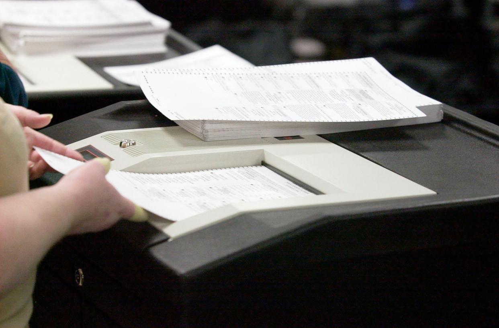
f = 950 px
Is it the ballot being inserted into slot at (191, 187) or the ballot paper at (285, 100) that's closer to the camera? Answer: ballot being inserted into slot
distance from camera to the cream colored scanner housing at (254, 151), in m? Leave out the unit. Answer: 1.314
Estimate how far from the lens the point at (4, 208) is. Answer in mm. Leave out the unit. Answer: 988
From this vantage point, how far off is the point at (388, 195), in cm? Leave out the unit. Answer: 117.8
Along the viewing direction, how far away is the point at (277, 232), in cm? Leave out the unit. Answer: 108.2
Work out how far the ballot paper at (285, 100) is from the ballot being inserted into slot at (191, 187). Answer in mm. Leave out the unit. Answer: 273
